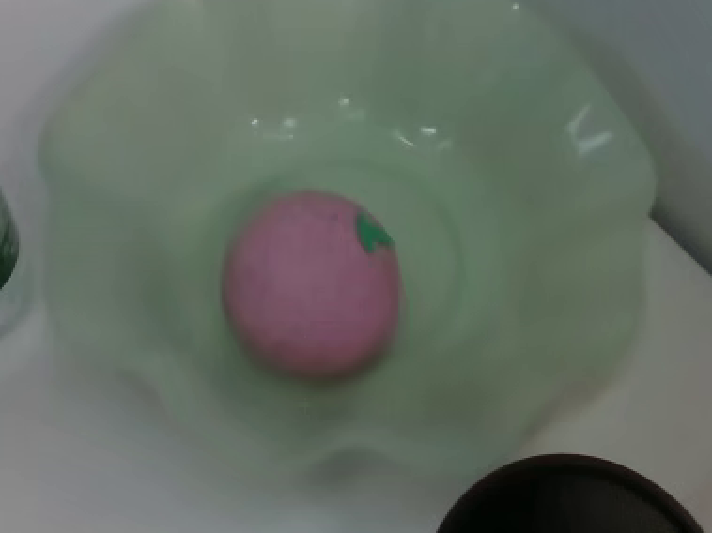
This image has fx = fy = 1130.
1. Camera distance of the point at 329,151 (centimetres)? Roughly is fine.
47 cm.
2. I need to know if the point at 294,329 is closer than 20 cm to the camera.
No.
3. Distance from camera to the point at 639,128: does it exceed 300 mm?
Yes.
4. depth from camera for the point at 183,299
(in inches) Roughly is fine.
17 in.
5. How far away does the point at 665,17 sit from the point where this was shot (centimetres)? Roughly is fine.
42 cm.
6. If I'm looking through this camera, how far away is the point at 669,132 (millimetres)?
454 mm.
